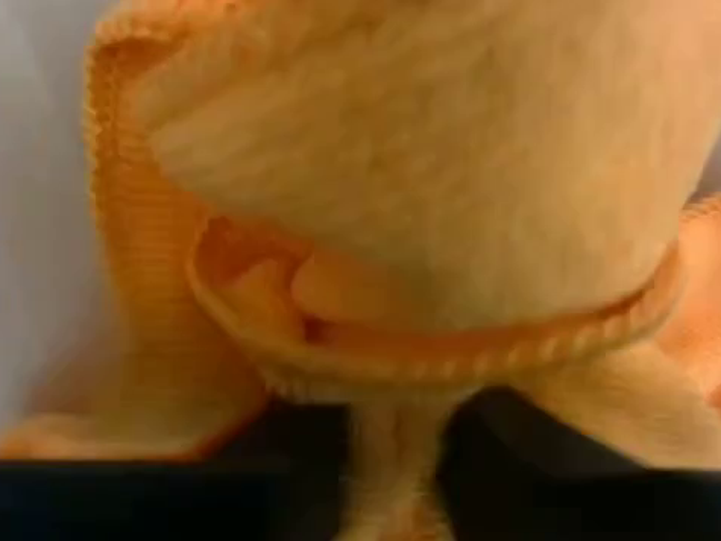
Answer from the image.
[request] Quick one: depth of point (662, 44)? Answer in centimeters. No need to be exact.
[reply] The depth is 7 centimeters.
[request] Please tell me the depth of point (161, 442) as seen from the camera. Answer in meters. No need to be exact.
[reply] The depth is 0.09 meters.
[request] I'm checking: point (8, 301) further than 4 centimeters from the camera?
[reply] Yep.
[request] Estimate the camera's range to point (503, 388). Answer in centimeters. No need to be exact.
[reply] 8 centimeters or so.
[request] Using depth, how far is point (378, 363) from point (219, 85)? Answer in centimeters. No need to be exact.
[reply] I'd say 5 centimeters.
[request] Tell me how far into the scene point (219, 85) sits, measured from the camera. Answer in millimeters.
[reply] I'd estimate 69 millimeters.
